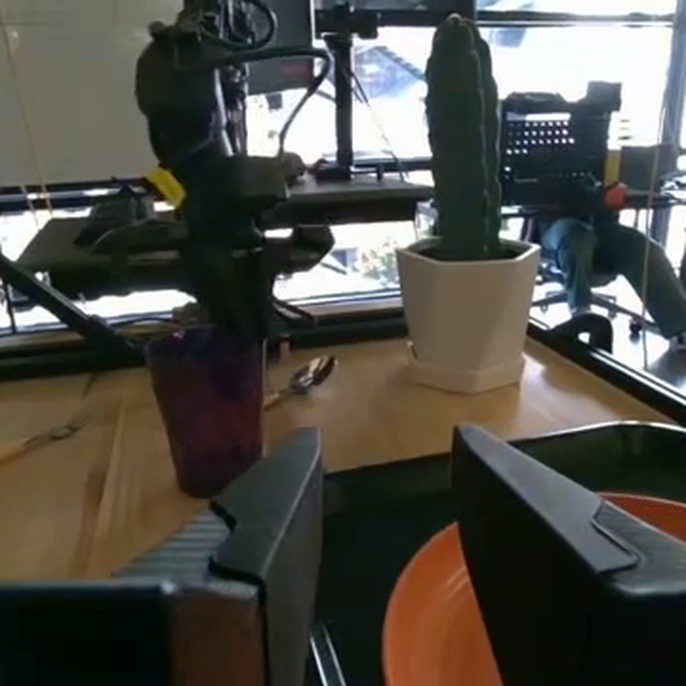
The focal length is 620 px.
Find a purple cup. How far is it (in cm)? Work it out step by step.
Position in the image: (206, 364)
Edges: (163, 422), (261, 397)
Size in pixels = sqrt((261 - 163)**2 + (422 - 397)**2) = 101 px
Physical size ~ 7.6 cm
Depth = focal length * physical size / size in pixels = 620 * 7.6 / 101 = 46.7 cm
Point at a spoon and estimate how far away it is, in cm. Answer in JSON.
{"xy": [313, 372], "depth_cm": 67.9}
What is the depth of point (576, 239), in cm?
306.5
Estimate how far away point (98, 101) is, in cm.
299.6
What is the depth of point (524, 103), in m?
2.46
